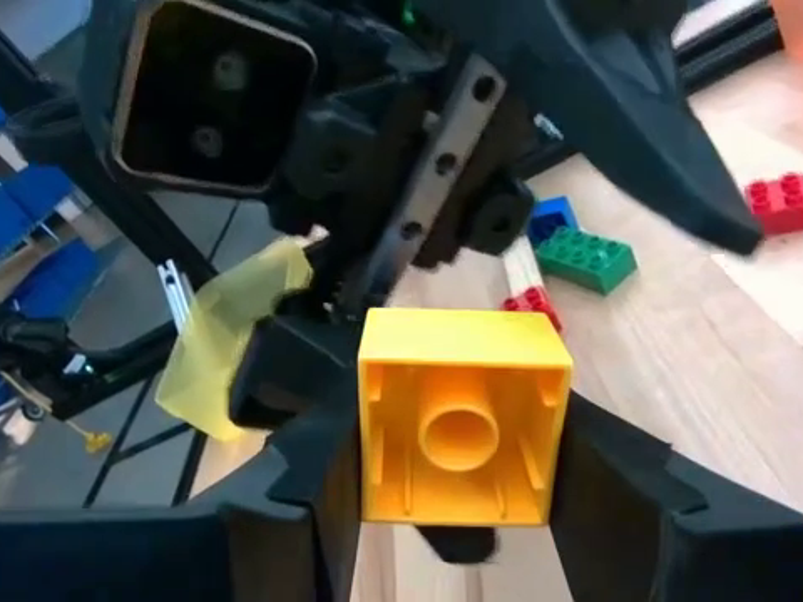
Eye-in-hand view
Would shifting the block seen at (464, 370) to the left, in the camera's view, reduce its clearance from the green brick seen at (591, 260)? no
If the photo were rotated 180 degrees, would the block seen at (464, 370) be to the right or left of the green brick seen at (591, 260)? right
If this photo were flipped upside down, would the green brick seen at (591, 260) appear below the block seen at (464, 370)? yes
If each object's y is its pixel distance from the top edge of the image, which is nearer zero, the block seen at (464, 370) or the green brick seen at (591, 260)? the green brick
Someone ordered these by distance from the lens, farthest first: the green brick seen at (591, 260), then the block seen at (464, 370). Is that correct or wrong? correct
